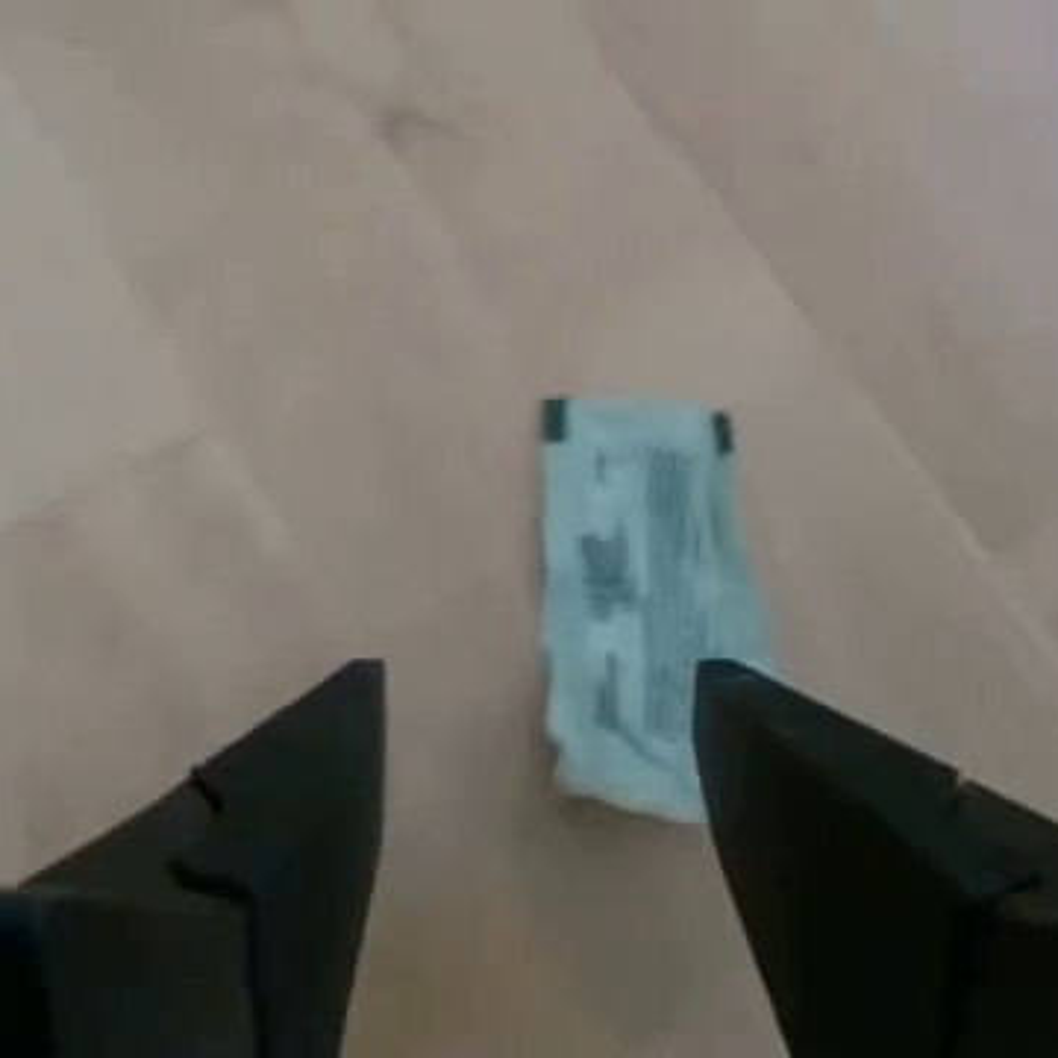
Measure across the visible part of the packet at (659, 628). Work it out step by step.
Physical size ≈ 6.3 cm
Endpoints: (659, 401), (659, 818)
Size in pixels = 818 - 401 = 417 px
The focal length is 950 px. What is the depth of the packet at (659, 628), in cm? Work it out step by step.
Distance from the camera = focal length · physical size / size in pixels = 950 · 6.3 / 417 = 14.4 cm
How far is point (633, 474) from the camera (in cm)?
14.3
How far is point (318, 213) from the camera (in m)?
0.148
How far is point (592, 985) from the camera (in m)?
0.120
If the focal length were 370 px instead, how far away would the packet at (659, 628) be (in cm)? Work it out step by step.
Distance from the camera = focal length · physical size / size in pixels = 370 · 6.3 / 417 = 5.6 cm
